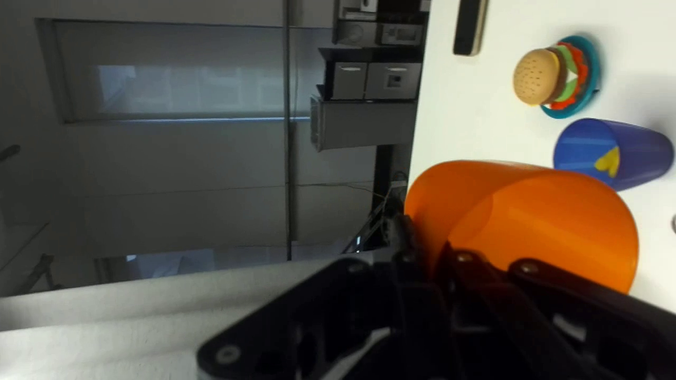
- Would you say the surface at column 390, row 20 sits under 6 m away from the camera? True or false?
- true
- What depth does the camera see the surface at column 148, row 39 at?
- 2.47 m
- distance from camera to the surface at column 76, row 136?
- 2.53 m
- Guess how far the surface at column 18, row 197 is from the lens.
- 2.57 m
